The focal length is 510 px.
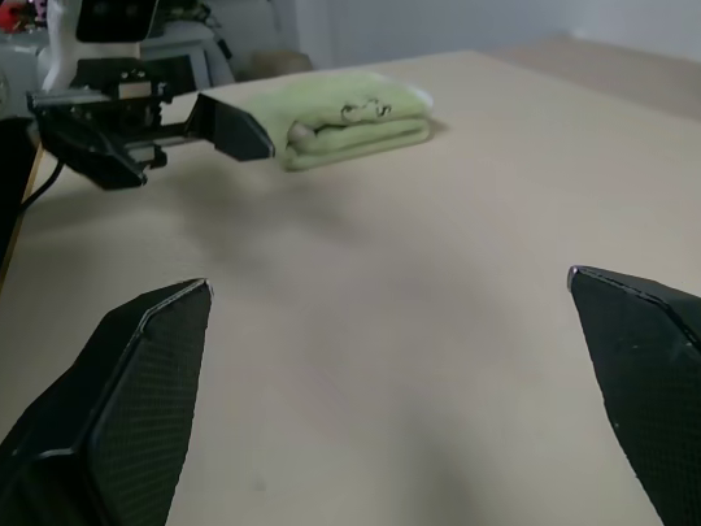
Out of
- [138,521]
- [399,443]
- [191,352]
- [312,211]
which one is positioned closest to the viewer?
[138,521]

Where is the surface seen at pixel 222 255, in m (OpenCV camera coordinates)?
(-0.080, -0.005, 0.322)

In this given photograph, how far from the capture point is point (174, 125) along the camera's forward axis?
320mm

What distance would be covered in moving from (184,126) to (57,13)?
0.283ft

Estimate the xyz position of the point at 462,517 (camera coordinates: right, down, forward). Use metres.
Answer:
(0.038, 0.086, 0.174)

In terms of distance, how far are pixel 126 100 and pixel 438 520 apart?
0.267 metres

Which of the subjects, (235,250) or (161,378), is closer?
(161,378)

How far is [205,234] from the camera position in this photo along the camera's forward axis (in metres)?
0.349

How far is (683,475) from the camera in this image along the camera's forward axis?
2.73 inches

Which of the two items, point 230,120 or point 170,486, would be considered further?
point 230,120

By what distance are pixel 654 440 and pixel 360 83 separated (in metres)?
0.473

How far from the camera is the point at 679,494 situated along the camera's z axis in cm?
7.0

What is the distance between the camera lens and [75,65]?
0.930ft

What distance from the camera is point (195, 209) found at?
0.383 meters

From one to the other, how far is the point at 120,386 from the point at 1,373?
24.3 centimetres

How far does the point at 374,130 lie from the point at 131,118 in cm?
21.2

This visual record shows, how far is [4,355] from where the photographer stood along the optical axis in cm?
26.4

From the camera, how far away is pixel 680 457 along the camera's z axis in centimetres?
7.0

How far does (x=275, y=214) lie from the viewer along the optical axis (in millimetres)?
363

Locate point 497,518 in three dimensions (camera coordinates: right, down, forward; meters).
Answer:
(0.049, 0.085, 0.172)

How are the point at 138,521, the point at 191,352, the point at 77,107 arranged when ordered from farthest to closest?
the point at 77,107
the point at 191,352
the point at 138,521

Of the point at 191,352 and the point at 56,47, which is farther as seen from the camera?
the point at 56,47

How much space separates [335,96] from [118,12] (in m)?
0.231
